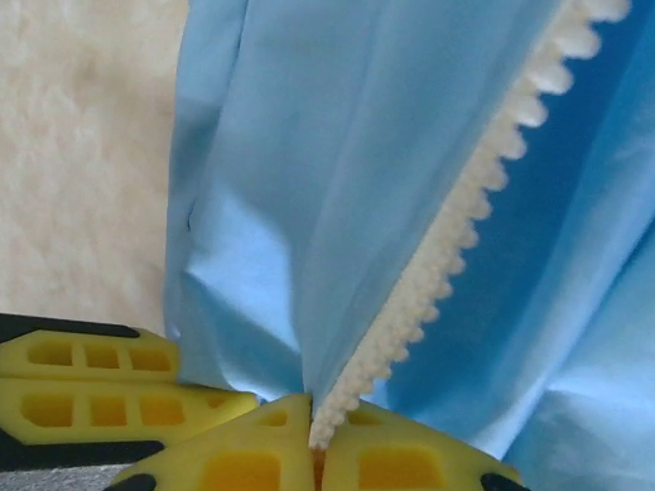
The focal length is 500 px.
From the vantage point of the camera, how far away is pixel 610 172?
0.091 meters

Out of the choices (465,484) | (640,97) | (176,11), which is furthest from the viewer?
(176,11)

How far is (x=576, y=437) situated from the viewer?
103 millimetres

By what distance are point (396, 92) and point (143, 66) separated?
0.418ft

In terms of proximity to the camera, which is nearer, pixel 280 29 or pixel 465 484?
pixel 465 484

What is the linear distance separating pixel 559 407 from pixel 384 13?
9.2 centimetres

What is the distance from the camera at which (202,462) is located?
6.8 centimetres

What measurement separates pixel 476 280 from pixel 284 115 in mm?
64

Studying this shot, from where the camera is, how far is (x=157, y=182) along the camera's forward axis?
192 mm

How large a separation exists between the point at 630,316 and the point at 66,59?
244 millimetres

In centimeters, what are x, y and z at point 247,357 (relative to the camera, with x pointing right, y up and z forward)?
(-2.0, -2.9, 12.7)

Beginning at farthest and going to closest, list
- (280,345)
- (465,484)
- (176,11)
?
(176,11) → (280,345) → (465,484)

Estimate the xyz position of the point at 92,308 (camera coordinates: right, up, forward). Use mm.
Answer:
(-111, -30, 231)

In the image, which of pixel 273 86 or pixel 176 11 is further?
pixel 176 11

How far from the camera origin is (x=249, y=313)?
5.11 inches

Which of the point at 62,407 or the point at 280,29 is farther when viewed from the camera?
the point at 280,29

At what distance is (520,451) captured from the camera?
0.108 meters

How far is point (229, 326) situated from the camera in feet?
0.422

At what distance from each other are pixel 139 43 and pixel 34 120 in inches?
3.88

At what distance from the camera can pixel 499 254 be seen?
0.103 m

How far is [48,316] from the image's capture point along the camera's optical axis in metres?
0.259

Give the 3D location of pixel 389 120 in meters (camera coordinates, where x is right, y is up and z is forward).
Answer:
(0.013, 0.027, 0.107)

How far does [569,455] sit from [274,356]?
0.225ft
